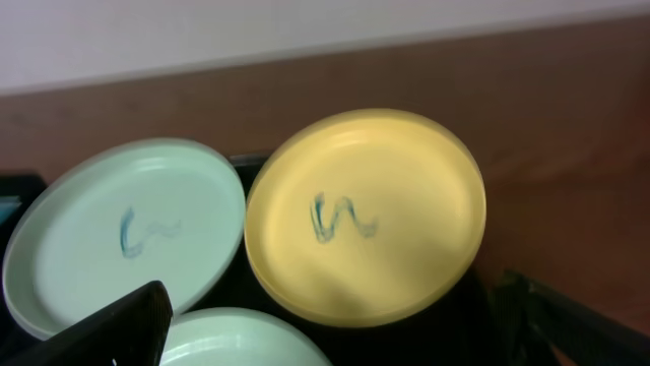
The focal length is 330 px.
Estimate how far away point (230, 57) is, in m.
0.563
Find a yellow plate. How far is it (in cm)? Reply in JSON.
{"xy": [367, 212], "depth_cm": 26.5}
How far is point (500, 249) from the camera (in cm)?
25.1
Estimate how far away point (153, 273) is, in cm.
25.8
